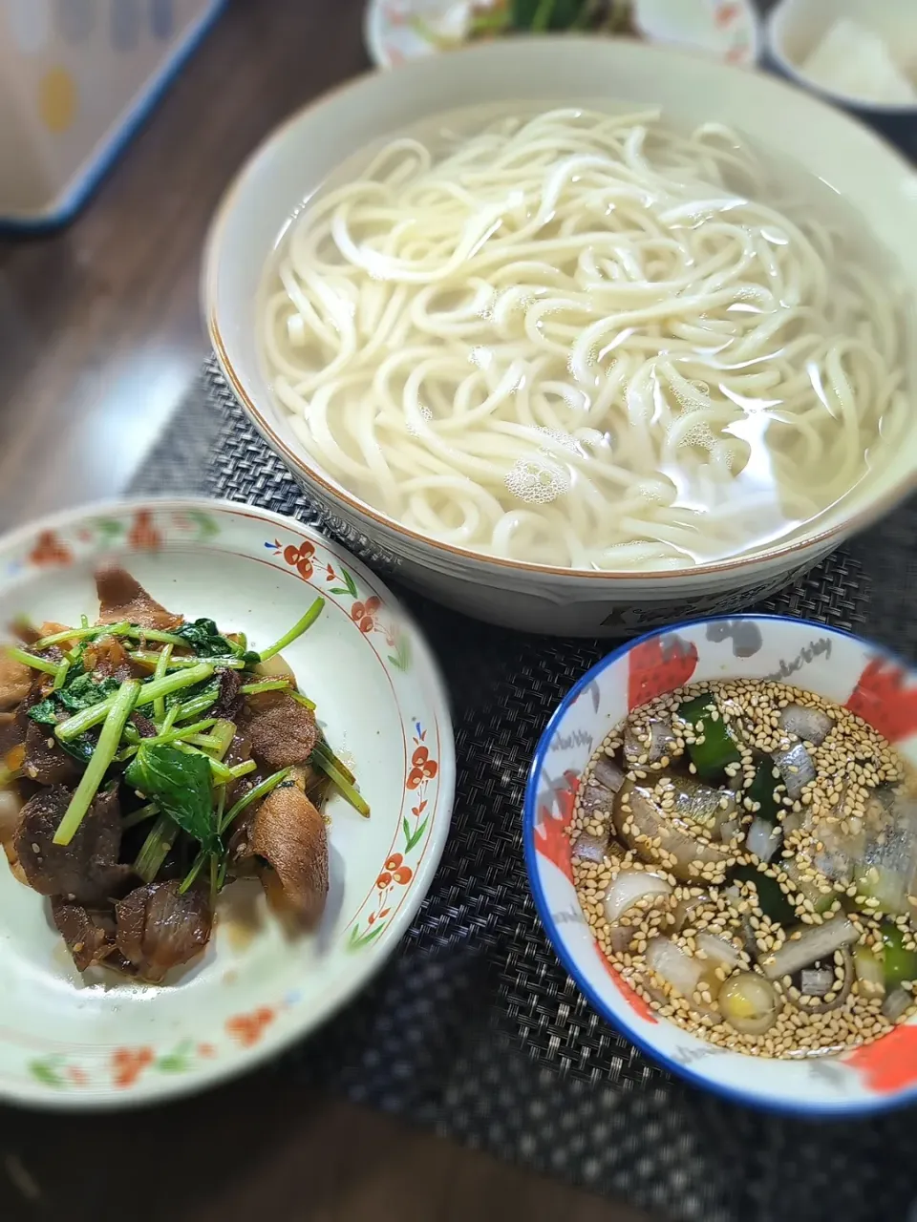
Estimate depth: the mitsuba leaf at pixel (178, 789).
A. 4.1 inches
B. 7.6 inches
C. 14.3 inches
C

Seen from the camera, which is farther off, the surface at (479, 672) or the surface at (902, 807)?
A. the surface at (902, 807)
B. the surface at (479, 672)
B

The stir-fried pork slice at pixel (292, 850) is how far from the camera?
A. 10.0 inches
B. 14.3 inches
B

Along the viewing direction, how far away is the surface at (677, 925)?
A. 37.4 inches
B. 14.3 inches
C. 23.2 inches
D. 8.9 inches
B

